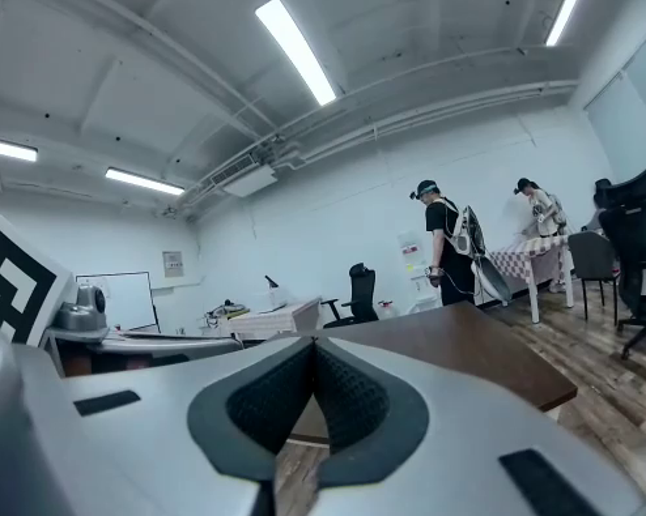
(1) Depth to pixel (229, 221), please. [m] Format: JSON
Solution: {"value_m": 3.78}
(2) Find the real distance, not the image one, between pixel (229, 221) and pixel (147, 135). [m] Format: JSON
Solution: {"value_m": 2.19}
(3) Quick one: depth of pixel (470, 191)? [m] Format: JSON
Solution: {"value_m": 2.27}
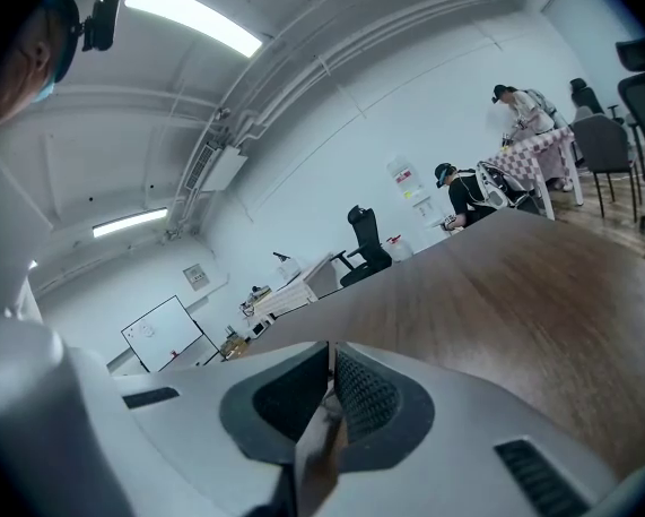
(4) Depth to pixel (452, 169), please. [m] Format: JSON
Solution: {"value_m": 1.23}
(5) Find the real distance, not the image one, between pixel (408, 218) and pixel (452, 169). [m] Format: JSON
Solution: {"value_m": 0.87}
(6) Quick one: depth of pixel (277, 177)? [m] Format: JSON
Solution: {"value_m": 2.58}
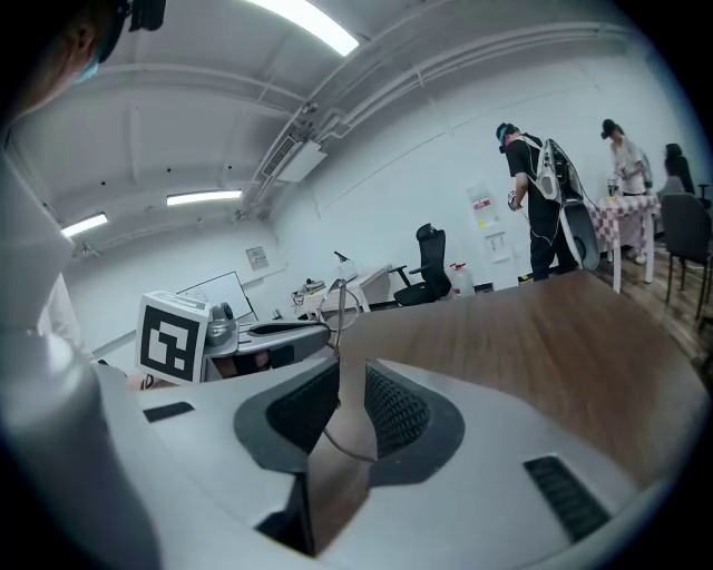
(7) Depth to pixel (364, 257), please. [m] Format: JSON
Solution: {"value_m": 2.80}
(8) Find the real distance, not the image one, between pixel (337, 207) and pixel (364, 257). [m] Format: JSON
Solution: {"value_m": 1.01}
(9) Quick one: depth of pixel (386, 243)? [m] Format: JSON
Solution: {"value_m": 2.51}
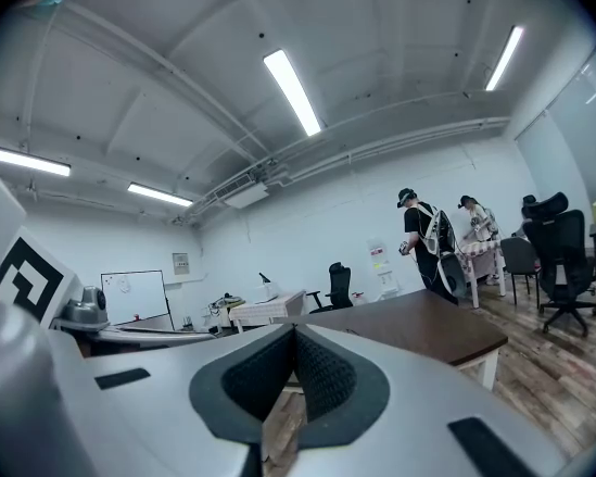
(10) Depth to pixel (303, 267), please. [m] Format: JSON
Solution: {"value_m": 3.11}
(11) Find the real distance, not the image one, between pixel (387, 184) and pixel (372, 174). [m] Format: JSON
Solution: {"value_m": 0.32}
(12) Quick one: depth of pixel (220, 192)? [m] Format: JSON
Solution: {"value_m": 3.00}
